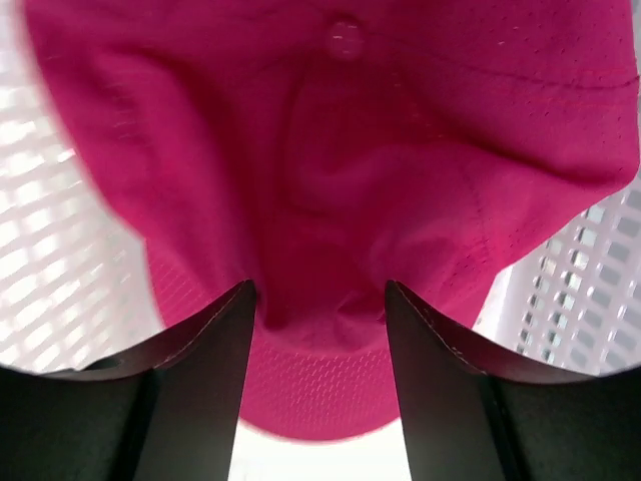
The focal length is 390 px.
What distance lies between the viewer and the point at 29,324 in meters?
0.21

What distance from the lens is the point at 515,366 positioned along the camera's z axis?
71 mm

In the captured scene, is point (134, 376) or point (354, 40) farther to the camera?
point (354, 40)

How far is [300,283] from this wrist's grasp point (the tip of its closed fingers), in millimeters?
12

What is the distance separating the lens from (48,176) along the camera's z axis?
181 mm

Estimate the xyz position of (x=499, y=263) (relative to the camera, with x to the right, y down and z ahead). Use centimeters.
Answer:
(7.4, 0.7, 16.1)

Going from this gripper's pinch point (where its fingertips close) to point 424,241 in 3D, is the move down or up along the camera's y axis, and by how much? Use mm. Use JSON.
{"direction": "up", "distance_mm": 19}

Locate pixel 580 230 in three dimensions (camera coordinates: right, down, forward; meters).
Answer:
(0.115, -0.007, 0.173)

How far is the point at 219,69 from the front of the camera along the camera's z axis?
140 mm

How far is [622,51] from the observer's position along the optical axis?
0.427ft

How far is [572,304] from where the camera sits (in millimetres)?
181

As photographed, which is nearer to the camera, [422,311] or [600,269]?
[422,311]

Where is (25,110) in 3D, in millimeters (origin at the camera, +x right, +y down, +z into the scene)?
(-125, -57, 164)

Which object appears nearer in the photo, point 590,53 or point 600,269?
point 590,53

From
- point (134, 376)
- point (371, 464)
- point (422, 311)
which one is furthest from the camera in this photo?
point (371, 464)

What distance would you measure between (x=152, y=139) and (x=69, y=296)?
0.388 ft

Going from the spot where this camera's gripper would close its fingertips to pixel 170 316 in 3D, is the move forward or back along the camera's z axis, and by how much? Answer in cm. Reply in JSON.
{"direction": "forward", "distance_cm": 2.3}

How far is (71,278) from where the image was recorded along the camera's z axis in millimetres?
207

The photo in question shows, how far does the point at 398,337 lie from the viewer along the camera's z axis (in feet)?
0.41

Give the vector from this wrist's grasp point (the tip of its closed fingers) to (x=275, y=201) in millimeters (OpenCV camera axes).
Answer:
(-17, -35, 5)

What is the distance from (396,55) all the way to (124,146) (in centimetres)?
10.7

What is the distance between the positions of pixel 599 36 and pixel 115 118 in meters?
0.17

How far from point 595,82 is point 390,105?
0.07m

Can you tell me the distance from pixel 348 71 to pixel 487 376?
0.381 ft

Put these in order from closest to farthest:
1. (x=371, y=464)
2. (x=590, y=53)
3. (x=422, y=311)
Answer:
1. (x=422, y=311)
2. (x=590, y=53)
3. (x=371, y=464)

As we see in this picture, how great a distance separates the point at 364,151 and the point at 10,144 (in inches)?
6.19

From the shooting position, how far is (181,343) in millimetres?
87
